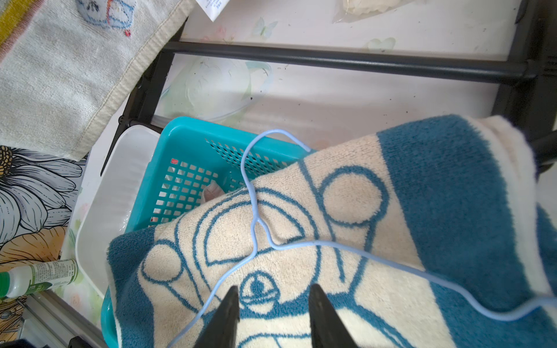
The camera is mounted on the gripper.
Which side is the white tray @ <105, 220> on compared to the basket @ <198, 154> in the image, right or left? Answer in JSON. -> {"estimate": "left"}
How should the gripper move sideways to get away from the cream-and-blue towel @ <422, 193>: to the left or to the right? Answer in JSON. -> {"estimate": "left"}
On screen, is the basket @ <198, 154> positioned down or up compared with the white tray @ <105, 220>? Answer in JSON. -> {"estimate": "up"}
